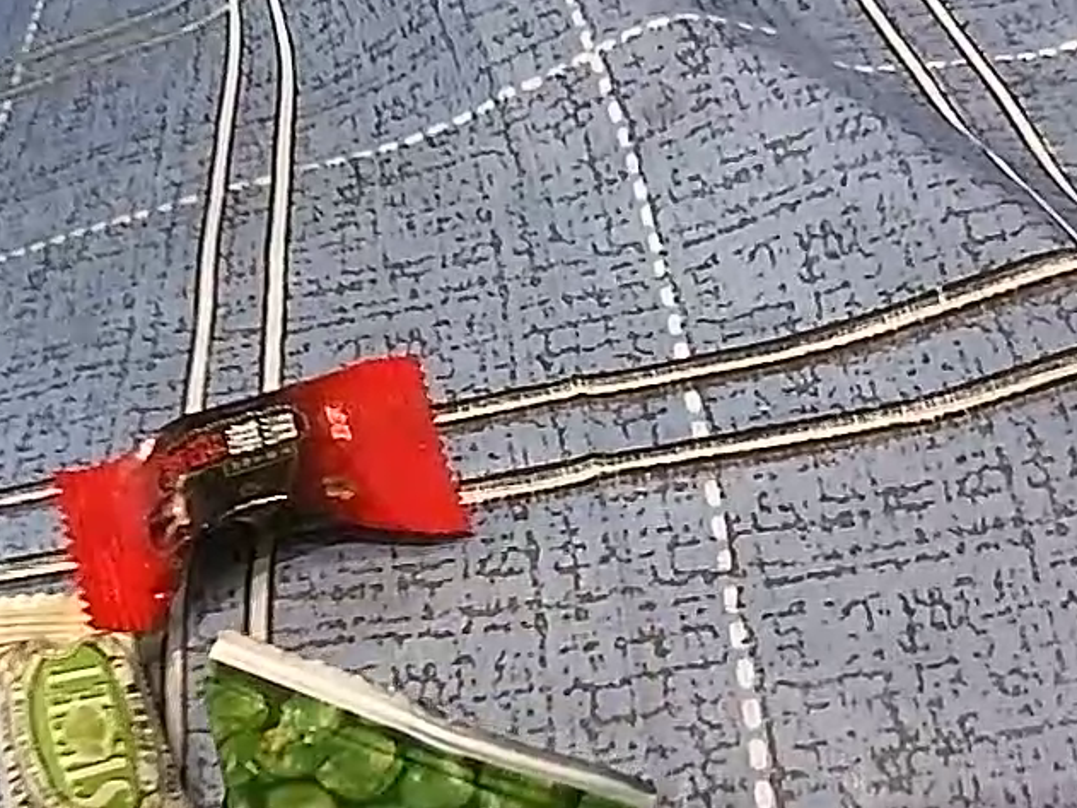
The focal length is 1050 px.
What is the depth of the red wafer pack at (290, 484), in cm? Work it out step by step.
True size ≈ 6.1 cm
Endpoints: (71, 552), (439, 438)
Size in the image = √((439 − 71)² + (552 − 438)²) = 385 px
Distance from the camera = focal length × true size / size in the image = 1050 × 6.1 / 385 = 16.6 cm
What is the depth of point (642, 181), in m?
0.176
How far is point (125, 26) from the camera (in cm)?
26.0
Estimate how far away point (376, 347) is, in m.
0.180
